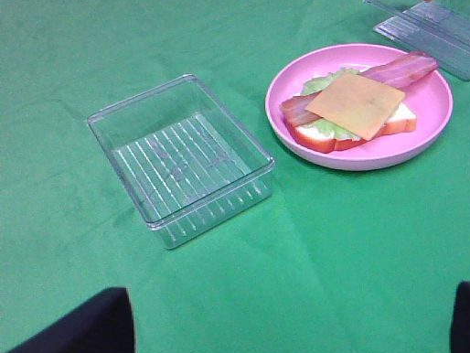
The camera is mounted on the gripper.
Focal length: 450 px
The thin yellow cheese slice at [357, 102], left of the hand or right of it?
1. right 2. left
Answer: 1
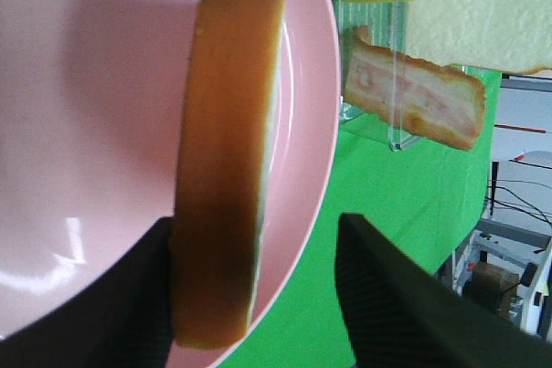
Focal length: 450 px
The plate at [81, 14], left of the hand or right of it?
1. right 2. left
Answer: 2
